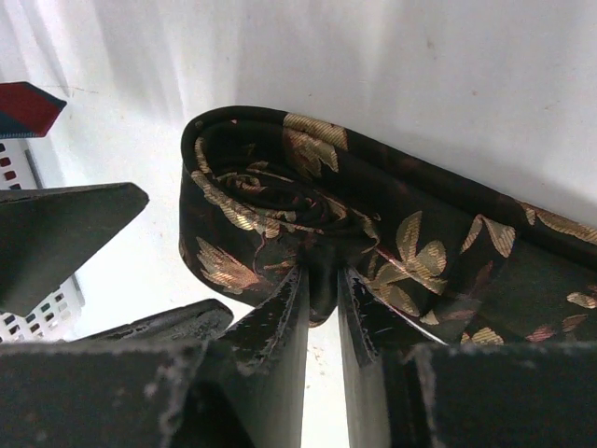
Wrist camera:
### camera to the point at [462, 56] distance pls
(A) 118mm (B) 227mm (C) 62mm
(A) 118mm

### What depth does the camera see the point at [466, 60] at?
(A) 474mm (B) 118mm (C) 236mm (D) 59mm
(B) 118mm

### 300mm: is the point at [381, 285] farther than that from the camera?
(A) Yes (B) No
(B) No

